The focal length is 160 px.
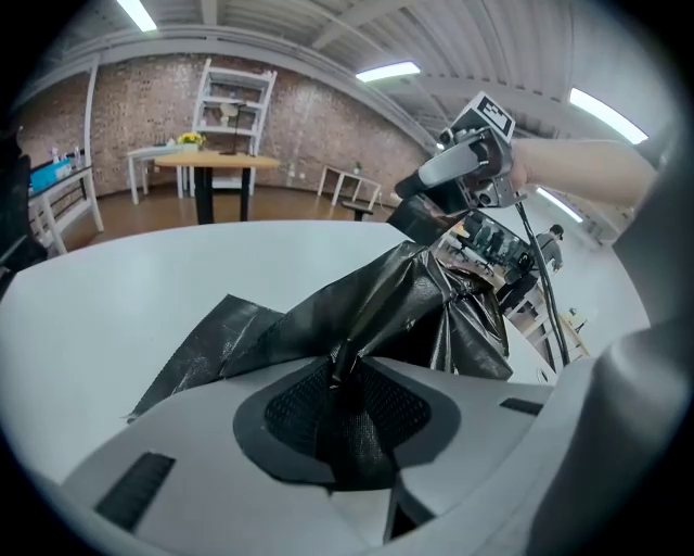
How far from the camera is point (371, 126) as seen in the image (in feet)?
10.609

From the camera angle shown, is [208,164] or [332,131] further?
[332,131]

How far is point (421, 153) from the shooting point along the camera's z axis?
464.2cm

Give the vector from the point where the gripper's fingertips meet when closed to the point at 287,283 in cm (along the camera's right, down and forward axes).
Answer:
(-6.8, -4.2, 6.1)

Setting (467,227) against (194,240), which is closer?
(194,240)

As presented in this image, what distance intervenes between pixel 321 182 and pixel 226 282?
409.7cm

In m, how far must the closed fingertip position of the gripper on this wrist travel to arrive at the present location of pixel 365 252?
0.191

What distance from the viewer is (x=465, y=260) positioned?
3891 millimetres

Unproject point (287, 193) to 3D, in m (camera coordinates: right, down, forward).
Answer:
(-1.136, -1.629, 3.053)

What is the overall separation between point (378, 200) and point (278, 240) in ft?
18.020

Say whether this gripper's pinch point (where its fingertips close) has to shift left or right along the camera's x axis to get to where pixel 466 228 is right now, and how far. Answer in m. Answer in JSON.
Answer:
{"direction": "right", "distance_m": 3.446}

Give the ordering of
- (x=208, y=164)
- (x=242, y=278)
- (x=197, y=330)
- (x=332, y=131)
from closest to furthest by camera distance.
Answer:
(x=197, y=330), (x=242, y=278), (x=208, y=164), (x=332, y=131)

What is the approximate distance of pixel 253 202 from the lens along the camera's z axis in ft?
7.356

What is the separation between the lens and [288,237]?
0.786 ft

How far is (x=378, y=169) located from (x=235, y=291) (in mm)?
5265

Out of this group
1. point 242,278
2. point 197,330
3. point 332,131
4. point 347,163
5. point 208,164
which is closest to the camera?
point 197,330

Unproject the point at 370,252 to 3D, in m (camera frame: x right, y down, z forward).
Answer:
(0.046, -0.037, 0.280)

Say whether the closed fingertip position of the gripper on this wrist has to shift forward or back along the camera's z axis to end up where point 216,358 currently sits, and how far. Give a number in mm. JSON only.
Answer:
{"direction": "back", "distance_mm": 20}

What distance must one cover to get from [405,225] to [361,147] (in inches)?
149.70

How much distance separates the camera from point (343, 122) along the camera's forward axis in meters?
2.858

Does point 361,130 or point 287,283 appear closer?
point 287,283

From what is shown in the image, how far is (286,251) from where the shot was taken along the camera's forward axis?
213 mm

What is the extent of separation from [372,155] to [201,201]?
4.341 m

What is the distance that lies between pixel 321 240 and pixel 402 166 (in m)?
5.934

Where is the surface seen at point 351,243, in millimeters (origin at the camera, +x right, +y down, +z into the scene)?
(15, -53, 286)

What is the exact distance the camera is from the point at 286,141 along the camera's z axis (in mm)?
2599

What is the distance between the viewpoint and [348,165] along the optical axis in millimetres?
3704
